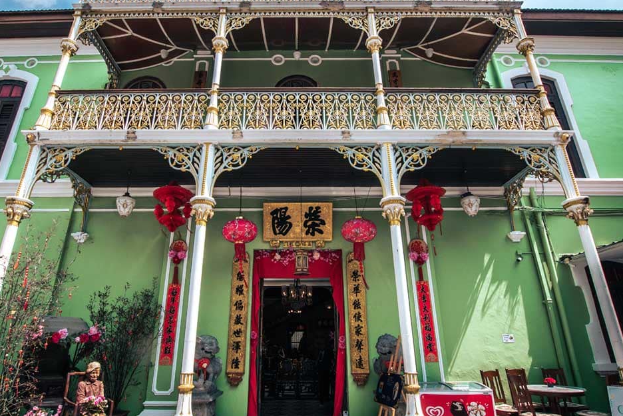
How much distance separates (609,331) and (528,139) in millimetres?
3113

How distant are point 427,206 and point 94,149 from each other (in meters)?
6.18

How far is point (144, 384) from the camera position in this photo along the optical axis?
21.8ft

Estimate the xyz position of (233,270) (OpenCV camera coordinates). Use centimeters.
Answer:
(-157, 125, 732)

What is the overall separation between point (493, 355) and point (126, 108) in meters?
8.11

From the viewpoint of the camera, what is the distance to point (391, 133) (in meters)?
6.20

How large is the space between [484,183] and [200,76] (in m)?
6.84

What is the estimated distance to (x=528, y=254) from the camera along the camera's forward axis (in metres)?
7.74

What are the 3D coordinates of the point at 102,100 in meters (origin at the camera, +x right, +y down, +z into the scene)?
(-3.76, -1.93, 6.41)

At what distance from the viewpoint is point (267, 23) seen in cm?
798

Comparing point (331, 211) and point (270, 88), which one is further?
point (331, 211)

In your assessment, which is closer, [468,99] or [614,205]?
[468,99]

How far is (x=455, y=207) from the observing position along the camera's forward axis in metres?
8.05

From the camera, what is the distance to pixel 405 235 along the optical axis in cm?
781

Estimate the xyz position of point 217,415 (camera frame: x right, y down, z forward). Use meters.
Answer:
(-1.70, 3.72, 6.50)

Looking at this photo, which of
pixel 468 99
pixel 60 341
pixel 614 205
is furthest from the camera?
pixel 614 205

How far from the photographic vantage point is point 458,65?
9.04 meters

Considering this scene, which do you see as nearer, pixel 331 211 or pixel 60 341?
pixel 60 341

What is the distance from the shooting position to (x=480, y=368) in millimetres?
6991

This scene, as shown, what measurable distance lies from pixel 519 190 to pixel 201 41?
24.9ft

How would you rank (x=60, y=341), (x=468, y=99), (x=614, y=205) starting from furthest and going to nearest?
(x=614, y=205) → (x=468, y=99) → (x=60, y=341)

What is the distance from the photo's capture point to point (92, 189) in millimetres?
7760

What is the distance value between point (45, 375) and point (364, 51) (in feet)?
30.2
